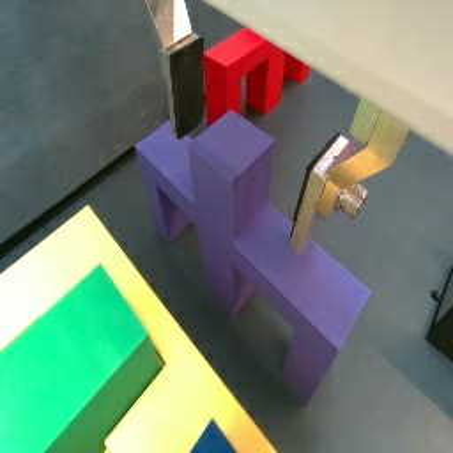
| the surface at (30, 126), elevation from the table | 5 cm |
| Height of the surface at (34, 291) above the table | 5 cm |
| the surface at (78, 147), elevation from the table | 3 cm |
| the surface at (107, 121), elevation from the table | 3 cm |
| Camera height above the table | 18 cm |
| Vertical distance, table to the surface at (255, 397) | 0 cm |
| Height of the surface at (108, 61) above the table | 6 cm |
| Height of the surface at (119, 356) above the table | 8 cm |
